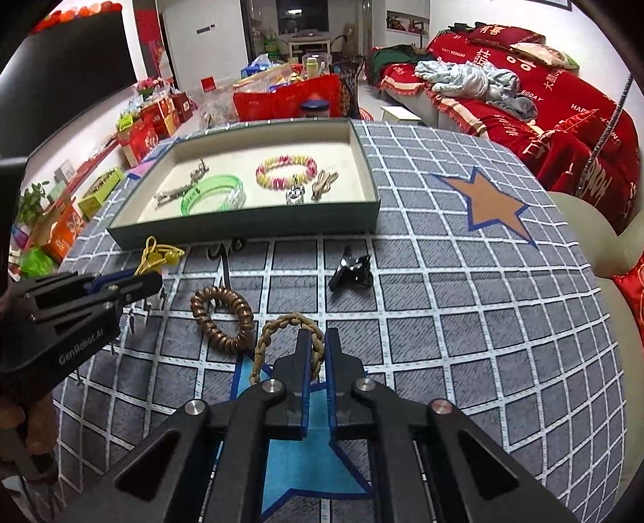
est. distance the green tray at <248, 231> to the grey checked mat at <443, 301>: 0.177 m
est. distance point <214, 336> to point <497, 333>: 0.216 m
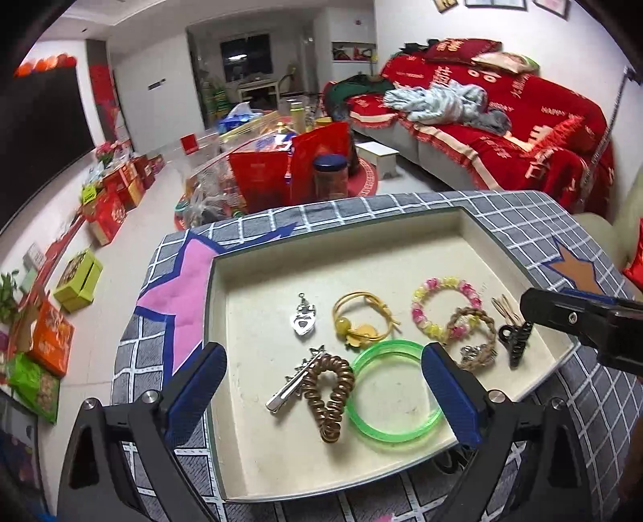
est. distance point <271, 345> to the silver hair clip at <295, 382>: 0.042 m
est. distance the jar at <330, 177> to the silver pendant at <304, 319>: 0.496 m
